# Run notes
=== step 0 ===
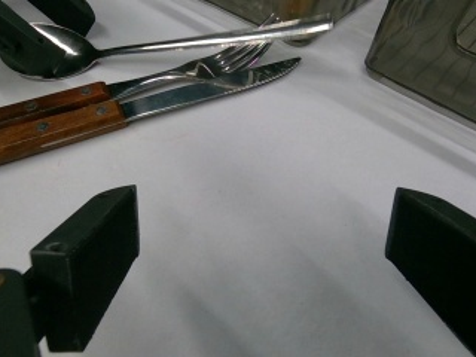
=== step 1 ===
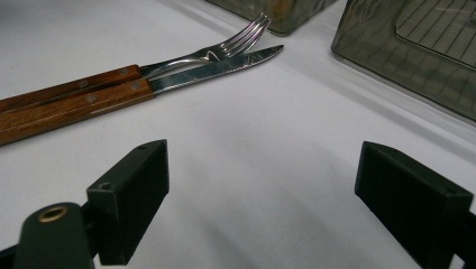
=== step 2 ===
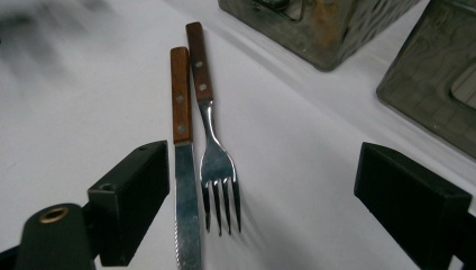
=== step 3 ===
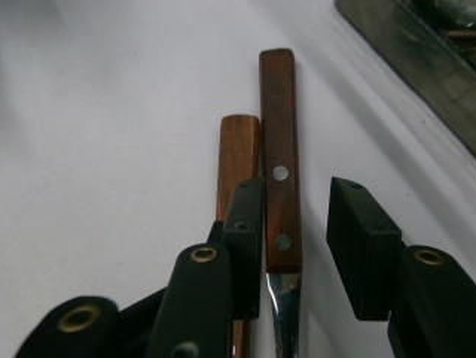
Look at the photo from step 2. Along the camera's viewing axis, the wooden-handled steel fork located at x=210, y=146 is 17.5 cm out.
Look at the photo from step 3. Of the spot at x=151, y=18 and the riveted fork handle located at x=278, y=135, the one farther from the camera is the spot at x=151, y=18.
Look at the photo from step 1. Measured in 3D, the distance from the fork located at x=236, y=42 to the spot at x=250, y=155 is 10.2 cm.
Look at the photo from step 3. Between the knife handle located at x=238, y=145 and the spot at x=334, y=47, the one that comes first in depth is the knife handle located at x=238, y=145.
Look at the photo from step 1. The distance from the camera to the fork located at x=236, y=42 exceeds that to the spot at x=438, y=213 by 13.3 cm.
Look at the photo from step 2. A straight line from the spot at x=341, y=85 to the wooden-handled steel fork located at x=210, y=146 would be 11.6 cm long.
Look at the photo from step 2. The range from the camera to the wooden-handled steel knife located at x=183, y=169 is 16.7 cm.
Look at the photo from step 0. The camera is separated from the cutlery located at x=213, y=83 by 17.5 cm.
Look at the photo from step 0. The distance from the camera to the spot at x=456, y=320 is 7.3 cm.
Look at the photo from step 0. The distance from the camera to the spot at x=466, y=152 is 15.7 cm.
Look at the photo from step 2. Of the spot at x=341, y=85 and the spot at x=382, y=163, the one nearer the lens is the spot at x=382, y=163.
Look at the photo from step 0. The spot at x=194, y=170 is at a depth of 14.7 cm.
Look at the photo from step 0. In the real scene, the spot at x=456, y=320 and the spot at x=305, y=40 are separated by 17.6 cm, point to point.
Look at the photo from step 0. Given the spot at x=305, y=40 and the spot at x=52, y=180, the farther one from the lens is the spot at x=305, y=40.
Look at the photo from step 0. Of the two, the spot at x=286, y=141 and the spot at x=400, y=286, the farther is the spot at x=286, y=141.
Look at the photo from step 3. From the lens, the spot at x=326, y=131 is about 13.9 cm away.
